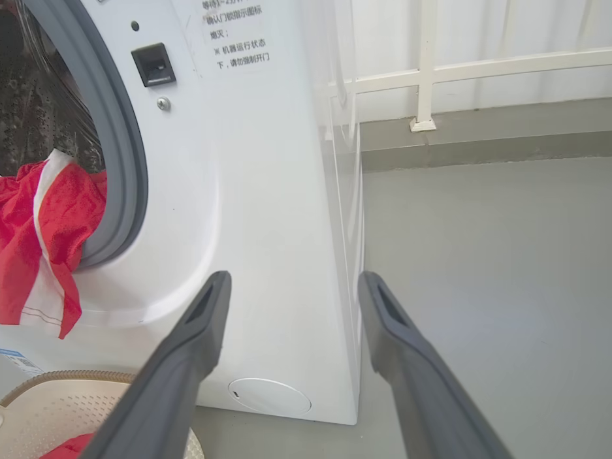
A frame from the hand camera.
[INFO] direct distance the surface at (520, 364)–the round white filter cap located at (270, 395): 0.344 meters
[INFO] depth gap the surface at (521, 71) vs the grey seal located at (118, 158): 0.566 meters
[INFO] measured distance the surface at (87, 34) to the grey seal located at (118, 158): 0.078 meters
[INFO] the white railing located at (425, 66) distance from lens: 0.798 meters
